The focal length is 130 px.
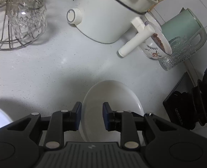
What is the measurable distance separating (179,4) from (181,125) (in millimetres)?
733

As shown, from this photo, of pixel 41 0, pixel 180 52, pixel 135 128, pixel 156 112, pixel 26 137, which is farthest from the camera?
pixel 180 52

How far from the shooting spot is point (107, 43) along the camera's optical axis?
1.209 feet

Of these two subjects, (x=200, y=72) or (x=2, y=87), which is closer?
(x=2, y=87)

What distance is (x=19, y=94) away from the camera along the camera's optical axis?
0.615 feet

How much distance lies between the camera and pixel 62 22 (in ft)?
1.00

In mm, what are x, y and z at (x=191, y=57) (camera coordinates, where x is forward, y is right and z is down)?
(734, 585, -161)

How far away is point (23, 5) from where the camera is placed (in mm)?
147

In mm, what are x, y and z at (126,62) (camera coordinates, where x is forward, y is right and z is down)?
(383, 68, -63)

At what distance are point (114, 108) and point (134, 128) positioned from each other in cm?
13.7

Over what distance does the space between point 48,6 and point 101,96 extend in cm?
28.8

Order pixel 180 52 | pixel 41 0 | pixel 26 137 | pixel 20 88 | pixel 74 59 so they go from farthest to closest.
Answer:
pixel 180 52 → pixel 74 59 → pixel 20 88 → pixel 41 0 → pixel 26 137

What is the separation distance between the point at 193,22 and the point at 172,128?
592mm

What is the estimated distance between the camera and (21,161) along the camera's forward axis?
44 millimetres

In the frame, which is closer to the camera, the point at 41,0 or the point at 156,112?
the point at 41,0

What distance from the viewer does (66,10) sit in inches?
12.94

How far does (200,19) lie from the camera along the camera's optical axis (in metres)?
0.60

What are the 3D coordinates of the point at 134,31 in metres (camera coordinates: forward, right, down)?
(0.502, 0.129, -0.206)

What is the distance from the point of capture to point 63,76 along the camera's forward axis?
0.815 ft

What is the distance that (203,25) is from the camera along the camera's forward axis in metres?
0.60

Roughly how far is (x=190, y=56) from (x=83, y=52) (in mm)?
414
